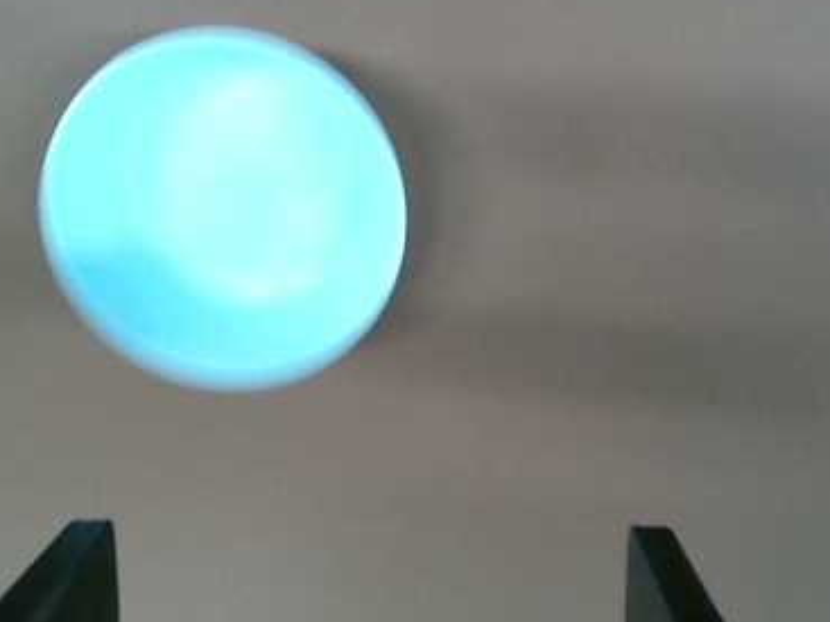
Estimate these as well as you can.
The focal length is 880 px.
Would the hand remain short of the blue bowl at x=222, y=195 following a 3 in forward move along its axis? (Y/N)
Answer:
Y
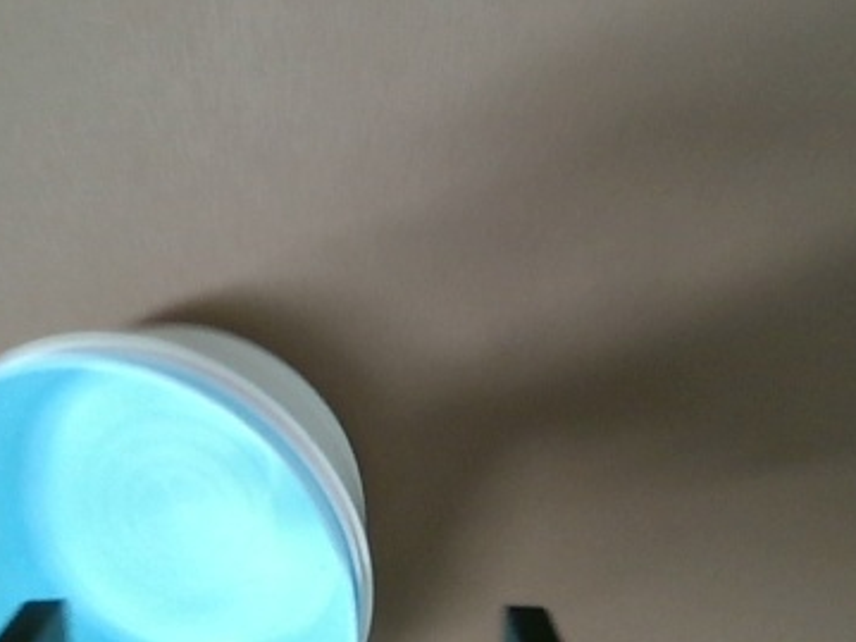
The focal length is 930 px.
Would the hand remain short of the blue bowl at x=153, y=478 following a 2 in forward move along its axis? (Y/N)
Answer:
Y
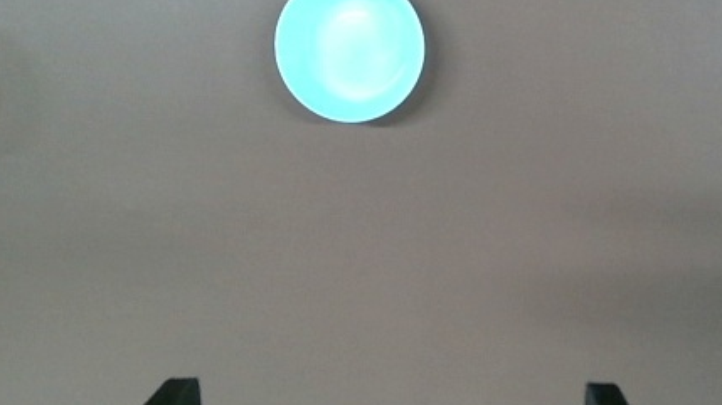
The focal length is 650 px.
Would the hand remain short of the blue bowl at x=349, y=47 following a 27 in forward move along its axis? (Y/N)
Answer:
N
